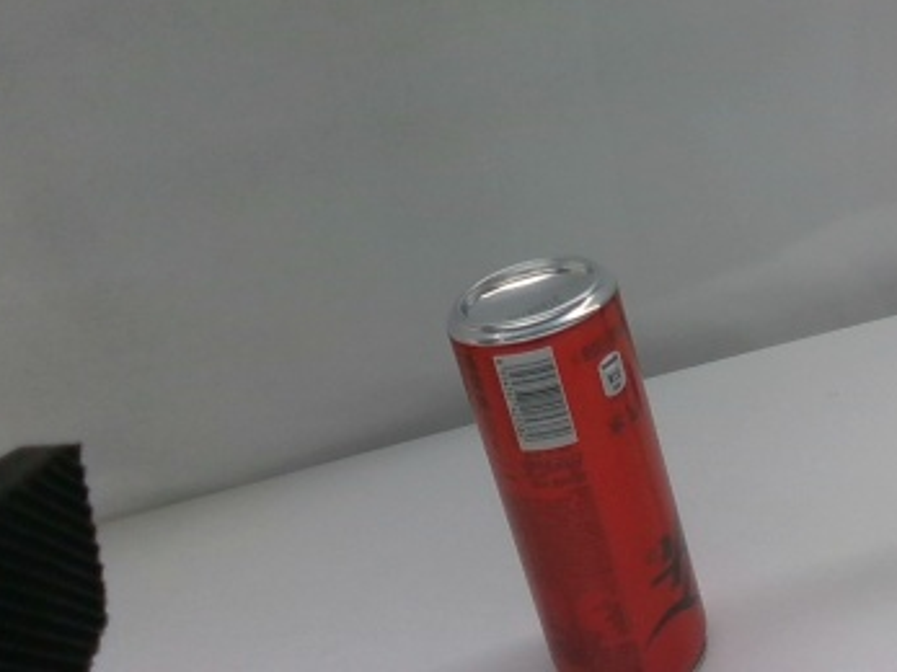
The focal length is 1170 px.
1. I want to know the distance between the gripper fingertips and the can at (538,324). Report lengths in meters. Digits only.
0.217
